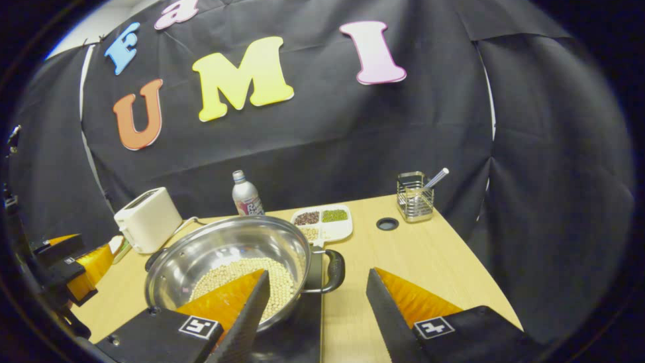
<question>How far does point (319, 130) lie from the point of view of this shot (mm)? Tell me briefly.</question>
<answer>Point (319, 130) sits 693 millimeters from the camera.</answer>
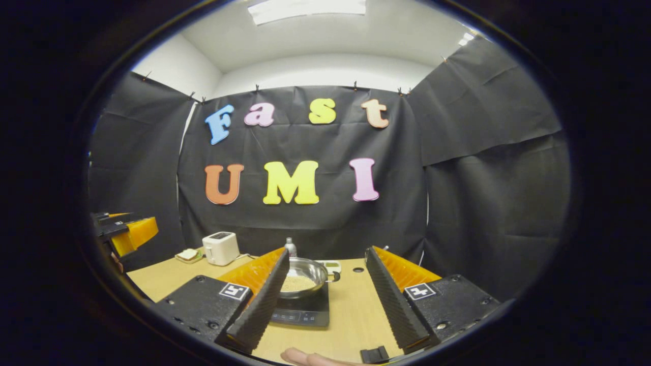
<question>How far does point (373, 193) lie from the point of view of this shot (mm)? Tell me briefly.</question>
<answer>Point (373, 193) sits 1028 millimeters from the camera.</answer>
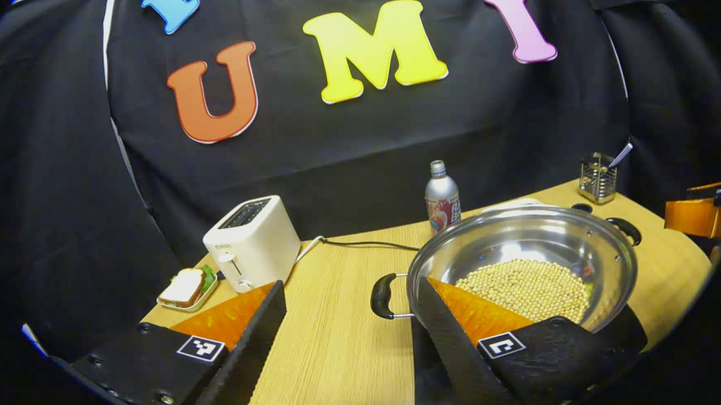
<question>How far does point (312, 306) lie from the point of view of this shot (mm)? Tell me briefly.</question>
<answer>Point (312, 306) sits 405 millimeters from the camera.</answer>
